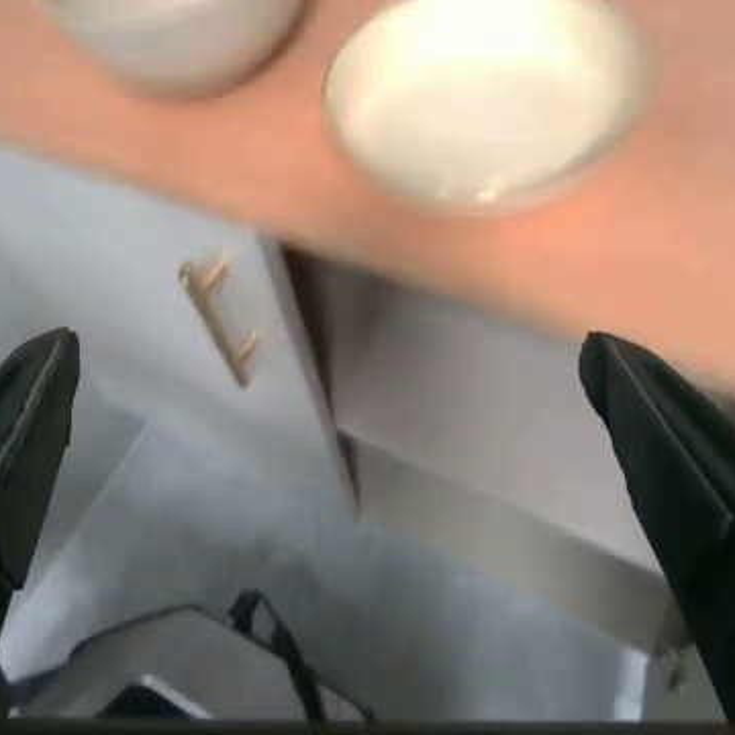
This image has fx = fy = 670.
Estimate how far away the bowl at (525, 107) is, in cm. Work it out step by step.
True size ≈ 14.4 cm
Endpoints: (327, 107), (642, 107)
Apparent size = 642 − 327 = 315 px
Depth = focal length × true size / apparent size = 670 × 14.4 / 315 = 30.6 cm
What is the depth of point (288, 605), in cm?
99.1
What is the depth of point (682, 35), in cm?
35.7
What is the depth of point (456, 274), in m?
0.299
